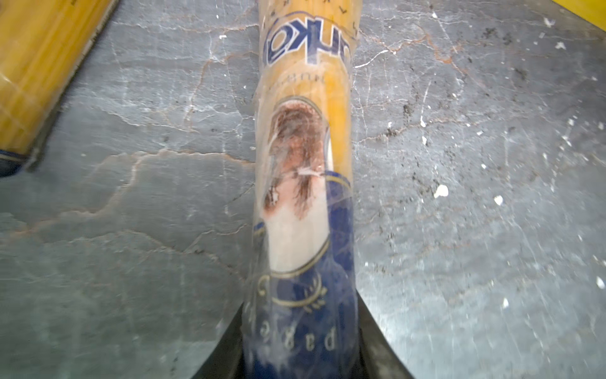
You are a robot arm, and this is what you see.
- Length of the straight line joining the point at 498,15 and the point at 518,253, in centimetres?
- 19.8 centimetres.
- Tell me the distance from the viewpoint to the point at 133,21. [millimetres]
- 137 millimetres.
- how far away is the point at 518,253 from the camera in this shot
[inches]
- 6.5 inches.
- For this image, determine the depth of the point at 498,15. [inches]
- 7.7 inches.
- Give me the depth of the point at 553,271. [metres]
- 0.169 metres.
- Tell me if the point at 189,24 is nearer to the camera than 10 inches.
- Yes.
